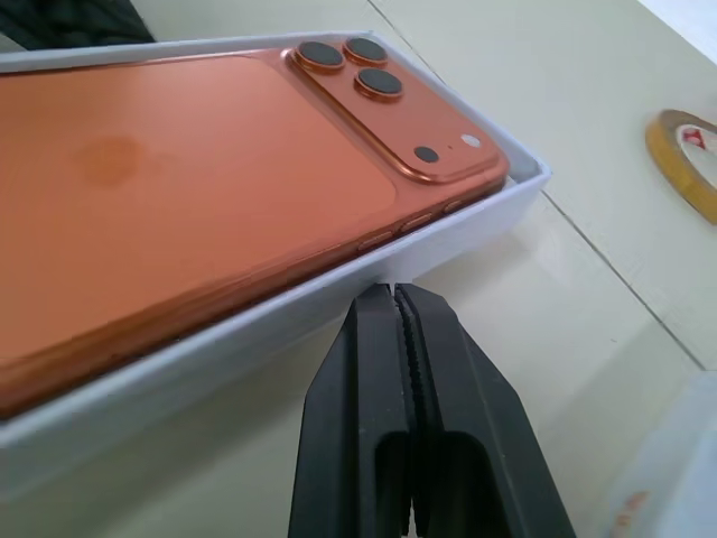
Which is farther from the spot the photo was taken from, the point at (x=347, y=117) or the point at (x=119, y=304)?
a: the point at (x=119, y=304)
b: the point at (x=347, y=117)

b: the point at (x=347, y=117)

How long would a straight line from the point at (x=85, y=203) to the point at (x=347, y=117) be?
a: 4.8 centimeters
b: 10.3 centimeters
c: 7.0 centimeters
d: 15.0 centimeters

c: 7.0 centimeters

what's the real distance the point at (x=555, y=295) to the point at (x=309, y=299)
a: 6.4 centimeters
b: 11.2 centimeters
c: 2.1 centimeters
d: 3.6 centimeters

b: 11.2 centimeters

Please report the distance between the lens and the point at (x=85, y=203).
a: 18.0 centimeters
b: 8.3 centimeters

b: 8.3 centimeters

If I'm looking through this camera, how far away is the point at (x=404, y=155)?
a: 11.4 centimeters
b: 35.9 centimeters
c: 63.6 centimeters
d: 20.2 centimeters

a: 11.4 centimeters

